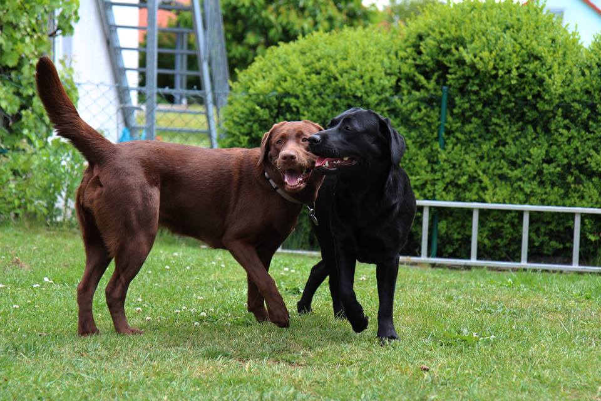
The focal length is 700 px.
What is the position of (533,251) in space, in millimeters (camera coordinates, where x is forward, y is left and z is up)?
(8258, -2747, -601)

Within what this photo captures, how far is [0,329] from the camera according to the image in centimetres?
432

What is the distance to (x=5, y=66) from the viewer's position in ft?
27.4

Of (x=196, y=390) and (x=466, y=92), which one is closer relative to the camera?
(x=196, y=390)

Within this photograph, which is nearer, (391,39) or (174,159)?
(174,159)

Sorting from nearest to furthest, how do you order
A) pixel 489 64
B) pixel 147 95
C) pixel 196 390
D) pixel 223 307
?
1. pixel 196 390
2. pixel 223 307
3. pixel 489 64
4. pixel 147 95

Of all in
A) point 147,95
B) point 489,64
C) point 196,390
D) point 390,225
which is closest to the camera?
point 196,390

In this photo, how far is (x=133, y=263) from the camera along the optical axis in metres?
4.23

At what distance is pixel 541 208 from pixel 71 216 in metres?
5.61

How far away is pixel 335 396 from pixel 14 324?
2354 mm

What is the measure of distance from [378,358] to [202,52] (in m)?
9.87

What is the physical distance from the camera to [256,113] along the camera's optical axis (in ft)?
27.8

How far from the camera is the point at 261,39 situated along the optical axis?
2209 cm

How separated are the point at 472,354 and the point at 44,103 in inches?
115

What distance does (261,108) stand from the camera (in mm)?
8555

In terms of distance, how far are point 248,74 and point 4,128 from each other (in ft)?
9.98

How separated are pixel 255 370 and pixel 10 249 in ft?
14.2

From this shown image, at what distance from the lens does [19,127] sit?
27.4 ft

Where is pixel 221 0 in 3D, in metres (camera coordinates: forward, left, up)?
(21.50, 2.41, 6.13)

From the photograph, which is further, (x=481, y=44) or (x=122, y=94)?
(x=122, y=94)

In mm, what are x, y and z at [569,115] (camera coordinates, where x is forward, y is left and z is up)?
(7930, -3041, 959)

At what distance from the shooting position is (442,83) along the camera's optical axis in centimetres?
829

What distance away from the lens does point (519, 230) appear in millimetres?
8133
